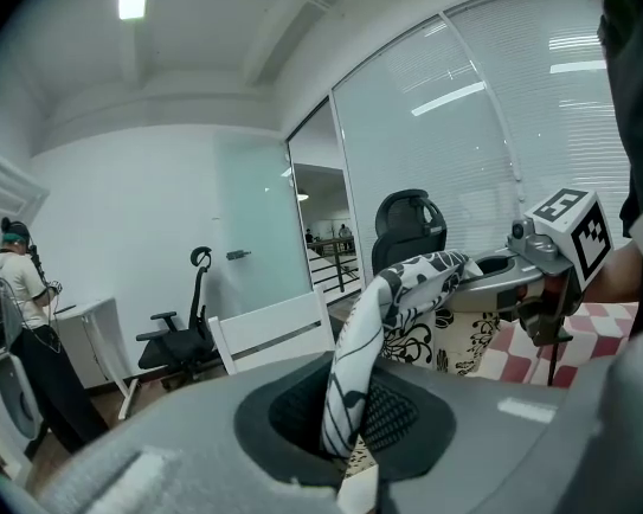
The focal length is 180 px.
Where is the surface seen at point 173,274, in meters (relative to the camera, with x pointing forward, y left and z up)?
(1.375, 1.358, -0.141)

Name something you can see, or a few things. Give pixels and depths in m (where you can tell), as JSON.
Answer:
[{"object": "person", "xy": [26, 277]}, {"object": "white chair", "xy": [269, 333], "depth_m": 0.487}]

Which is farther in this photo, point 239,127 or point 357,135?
point 239,127

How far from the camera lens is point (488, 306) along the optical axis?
12.1cm

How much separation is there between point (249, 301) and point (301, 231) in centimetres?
97.6

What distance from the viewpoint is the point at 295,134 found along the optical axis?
6.025ft

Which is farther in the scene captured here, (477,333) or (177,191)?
(177,191)

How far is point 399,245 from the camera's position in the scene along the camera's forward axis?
50.8 cm

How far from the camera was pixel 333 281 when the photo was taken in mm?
2874

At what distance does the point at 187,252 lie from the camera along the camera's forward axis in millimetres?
1454

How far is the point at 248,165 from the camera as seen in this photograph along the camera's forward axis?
174.8cm

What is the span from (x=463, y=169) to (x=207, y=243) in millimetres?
2012

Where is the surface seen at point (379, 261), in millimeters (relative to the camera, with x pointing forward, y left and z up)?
(494, -167, -11)

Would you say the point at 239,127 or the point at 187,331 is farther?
the point at 239,127

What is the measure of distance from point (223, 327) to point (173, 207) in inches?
62.71

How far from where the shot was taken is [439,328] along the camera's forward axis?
0.148 m

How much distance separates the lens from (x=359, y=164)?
4.004ft

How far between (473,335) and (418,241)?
487 millimetres
